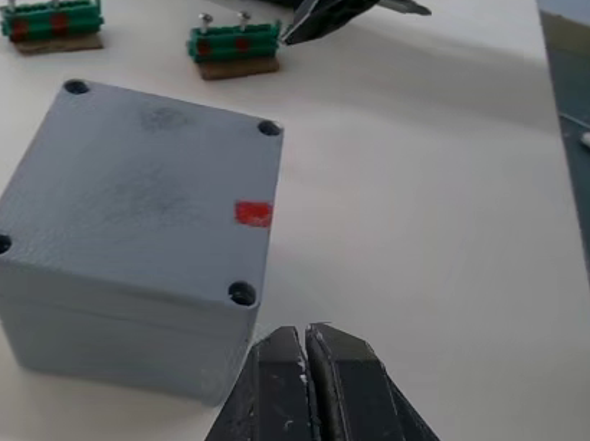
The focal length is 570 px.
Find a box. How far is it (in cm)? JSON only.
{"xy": [131, 227], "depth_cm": 14.7}
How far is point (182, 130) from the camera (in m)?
0.18
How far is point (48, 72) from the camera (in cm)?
27.2
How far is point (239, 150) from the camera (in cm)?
17.3
